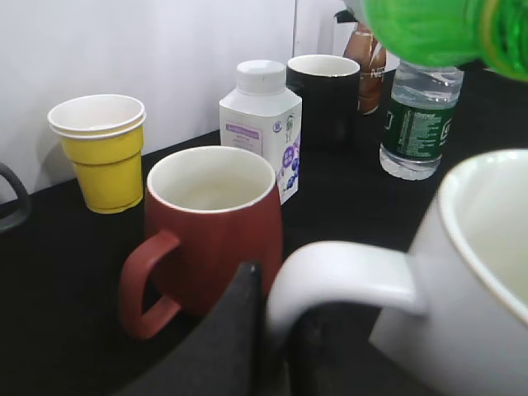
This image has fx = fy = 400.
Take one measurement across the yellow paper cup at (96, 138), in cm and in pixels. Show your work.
True size ~ 10.0 cm
Edges: (96, 95), (96, 212)
Size in pixels = 212 - 95 = 117 px
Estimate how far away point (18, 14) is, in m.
0.312
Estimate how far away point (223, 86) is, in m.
0.475
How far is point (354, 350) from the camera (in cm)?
7.3
